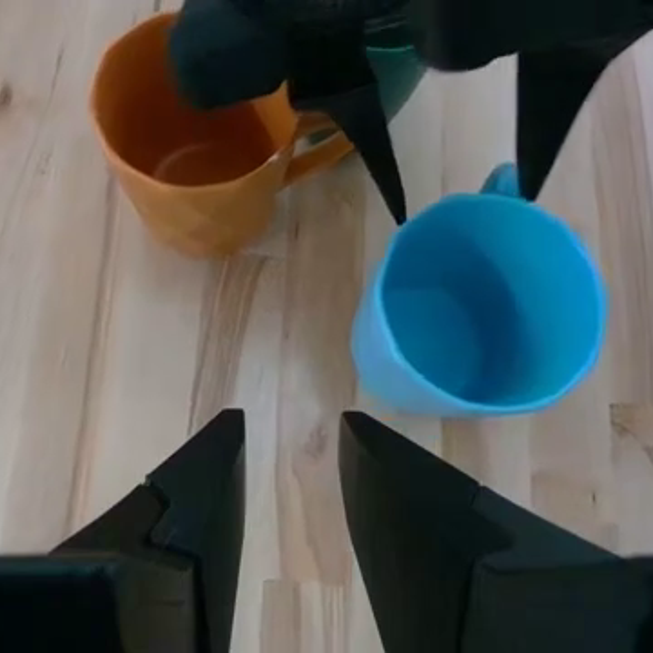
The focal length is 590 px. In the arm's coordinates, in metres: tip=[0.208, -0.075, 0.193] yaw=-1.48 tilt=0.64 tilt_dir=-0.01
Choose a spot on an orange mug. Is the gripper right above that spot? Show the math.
Orange mug: pixel (191, 155)
Where the gripper would land: (235, 479)
Offset right in the image ~ -0.026 m
Offset up in the image ~ 0.176 m
Image right, in the arm's axes = (cos(yaw), sin(yaw)) = (cos(-1.48), sin(-1.48)) = (0.091, -0.996)
Image up, in the arm's axes = (-sin(yaw), cos(yaw)) = (0.996, 0.091)
Move = offset right * image right + offset up * image up = -0.026 * (0.091, -0.996) + 0.176 * (0.996, 0.091) = (0.173, 0.042) m
New position = tip + move = (0.208, -0.075) + (0.173, 0.042) = (0.381, -0.033) m
Length of the move = sqrt(0.173**2 + 0.042**2) = 0.178 m
Lined up (within 0.02 m)? 0.178 >= 0.02, so no
